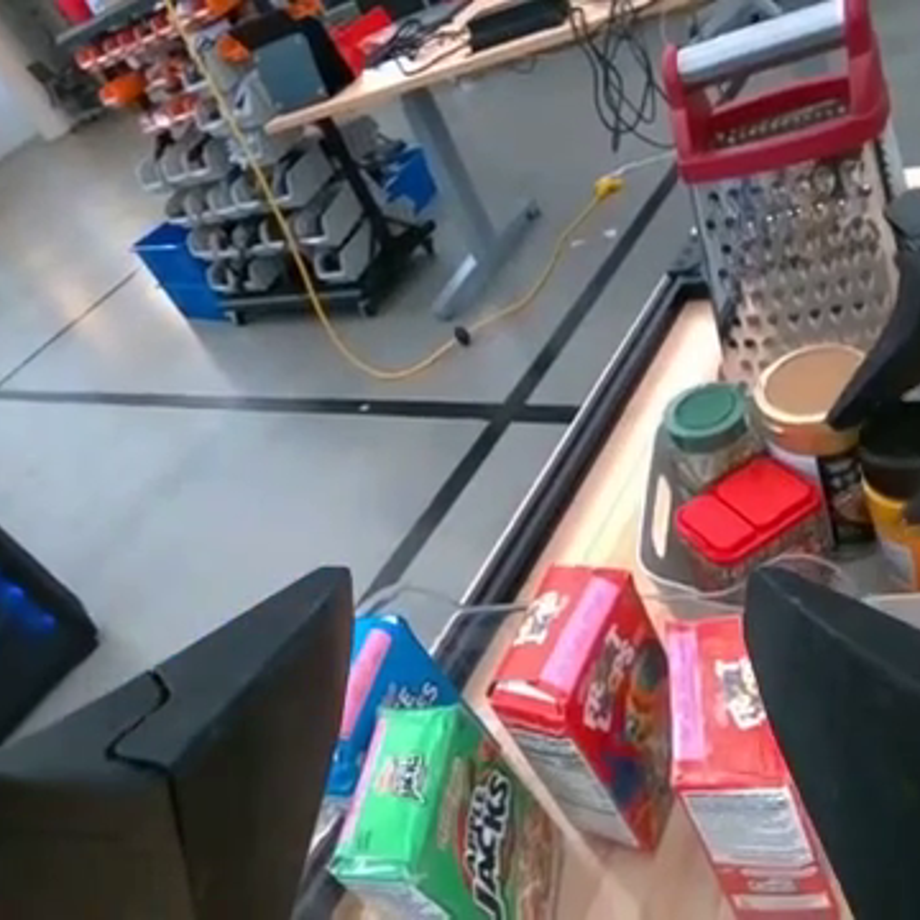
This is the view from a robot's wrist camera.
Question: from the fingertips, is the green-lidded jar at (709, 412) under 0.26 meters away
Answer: No.

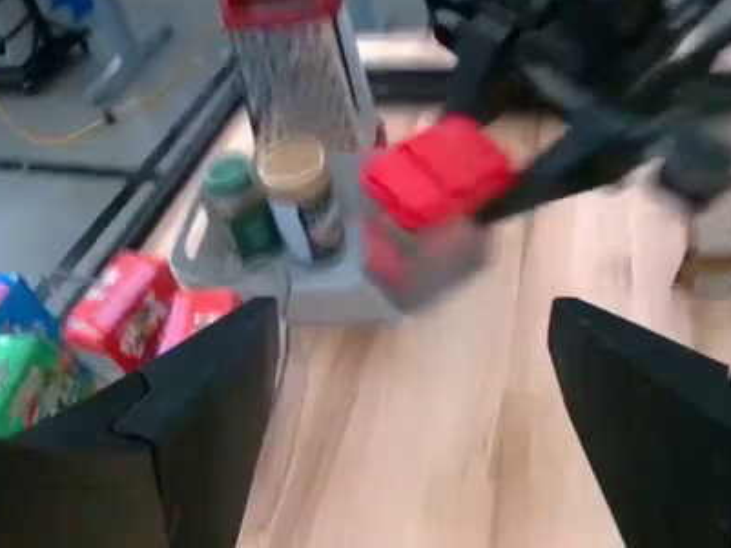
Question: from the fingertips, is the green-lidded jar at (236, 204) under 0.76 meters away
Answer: Yes.

